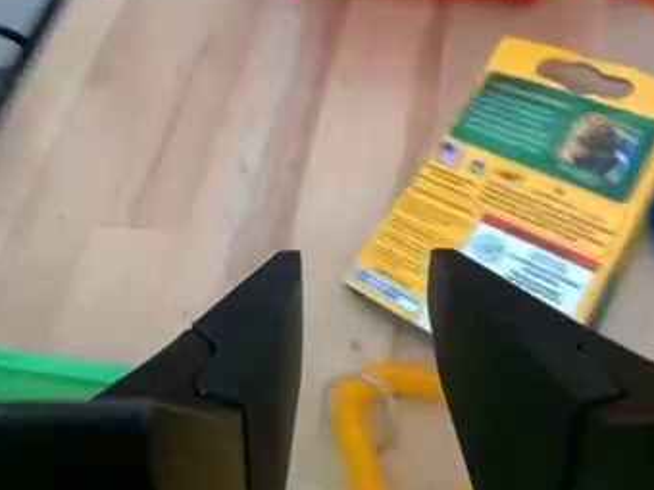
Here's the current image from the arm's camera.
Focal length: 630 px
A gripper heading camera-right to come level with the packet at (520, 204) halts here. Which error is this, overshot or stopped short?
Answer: stopped short
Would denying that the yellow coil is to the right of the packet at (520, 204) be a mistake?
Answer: no
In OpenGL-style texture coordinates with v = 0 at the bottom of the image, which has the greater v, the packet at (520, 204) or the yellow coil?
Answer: the packet
